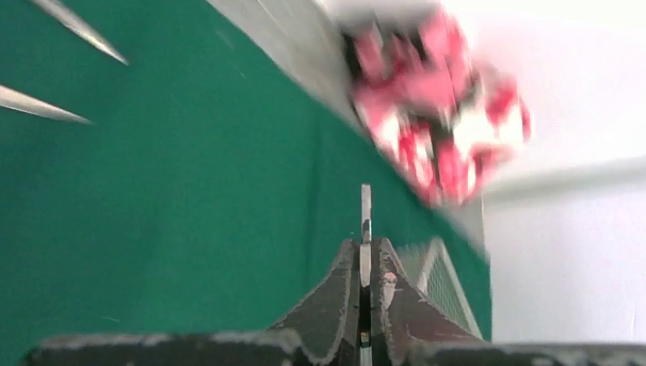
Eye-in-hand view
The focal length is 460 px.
Q1. i need the depth for the spot at pixel 261,100
Tell me briefly.
A1. It's roughly 402 millimetres from the lens.

Q2. Is the spot at pixel 257,254 in front of the spot at pixel 149,301, as seen from the camera? True or false?
A2. False.

Q3. Check whether the distance from the camera to the spot at pixel 337,217 is below 300 millimetres. True or false?
A3. False.

Q4. How much further away from here is the spot at pixel 305,58 than the spot at pixel 177,88? Tell me briefly.
A4. About 143 millimetres further away.

